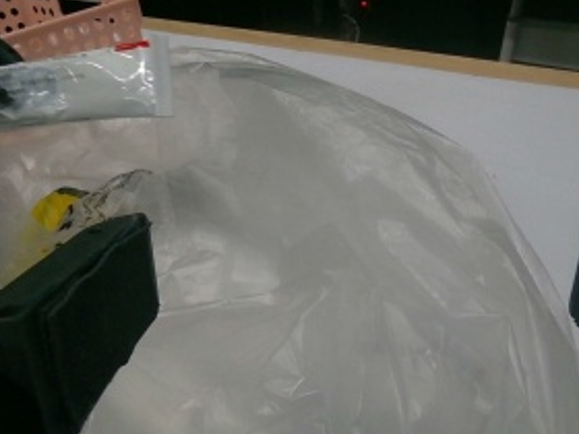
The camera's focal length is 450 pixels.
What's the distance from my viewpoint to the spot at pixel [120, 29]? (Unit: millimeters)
432 millimeters.

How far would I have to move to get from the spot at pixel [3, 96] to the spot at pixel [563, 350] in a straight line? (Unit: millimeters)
256 millimeters.

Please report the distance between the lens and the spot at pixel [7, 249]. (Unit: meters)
0.266 meters.

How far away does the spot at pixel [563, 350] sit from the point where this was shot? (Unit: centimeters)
18.7 centimeters.

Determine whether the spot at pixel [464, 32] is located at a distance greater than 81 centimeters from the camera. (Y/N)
Y.

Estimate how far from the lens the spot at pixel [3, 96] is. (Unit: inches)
7.4 inches.

